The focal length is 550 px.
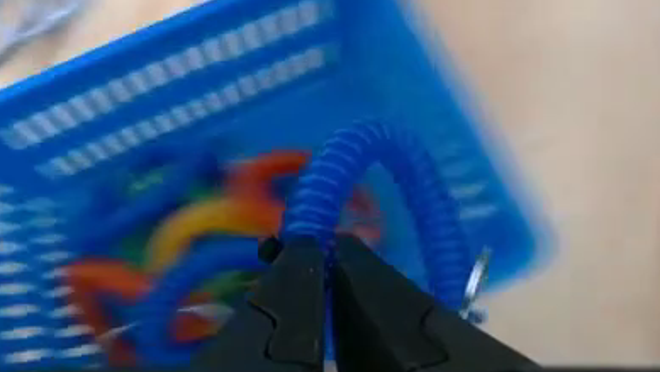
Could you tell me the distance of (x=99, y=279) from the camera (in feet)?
0.59

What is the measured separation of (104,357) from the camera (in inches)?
6.94

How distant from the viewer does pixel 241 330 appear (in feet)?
0.22

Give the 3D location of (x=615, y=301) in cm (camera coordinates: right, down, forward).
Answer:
(9.6, 3.9, 19.8)

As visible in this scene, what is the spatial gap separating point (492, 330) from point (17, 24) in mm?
234

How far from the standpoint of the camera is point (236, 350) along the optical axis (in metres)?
0.06

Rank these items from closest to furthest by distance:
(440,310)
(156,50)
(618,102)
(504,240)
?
(440,310) → (504,240) → (156,50) → (618,102)

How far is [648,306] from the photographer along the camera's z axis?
0.20m

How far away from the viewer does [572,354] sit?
193 millimetres

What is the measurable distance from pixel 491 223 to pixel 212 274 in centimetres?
8.5

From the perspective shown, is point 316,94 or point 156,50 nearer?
point 156,50

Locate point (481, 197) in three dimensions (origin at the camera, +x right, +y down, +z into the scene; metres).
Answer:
(0.042, 0.003, 0.158)

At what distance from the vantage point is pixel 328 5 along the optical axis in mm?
185

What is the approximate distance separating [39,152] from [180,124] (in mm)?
51

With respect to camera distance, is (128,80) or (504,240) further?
(128,80)

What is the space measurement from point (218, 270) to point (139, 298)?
2.9 centimetres

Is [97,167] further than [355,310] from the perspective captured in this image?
Yes

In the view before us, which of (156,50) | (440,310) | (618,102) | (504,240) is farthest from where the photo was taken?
(618,102)

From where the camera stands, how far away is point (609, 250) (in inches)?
7.99

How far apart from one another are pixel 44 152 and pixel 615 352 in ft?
0.67

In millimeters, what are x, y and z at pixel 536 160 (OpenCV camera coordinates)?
(77, -10, 213)

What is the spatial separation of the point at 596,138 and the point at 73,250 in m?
0.20

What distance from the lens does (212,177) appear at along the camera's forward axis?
195 mm
